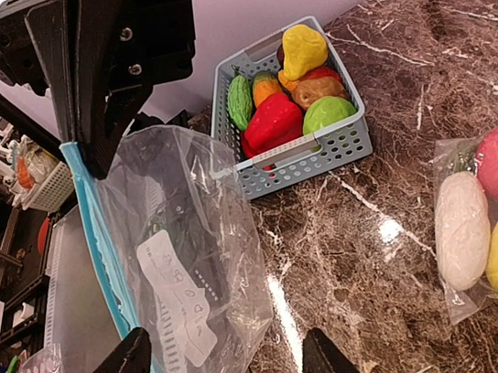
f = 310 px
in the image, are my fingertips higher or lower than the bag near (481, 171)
lower

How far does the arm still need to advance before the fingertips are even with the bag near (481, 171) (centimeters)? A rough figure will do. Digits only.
15

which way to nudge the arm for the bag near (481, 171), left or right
right

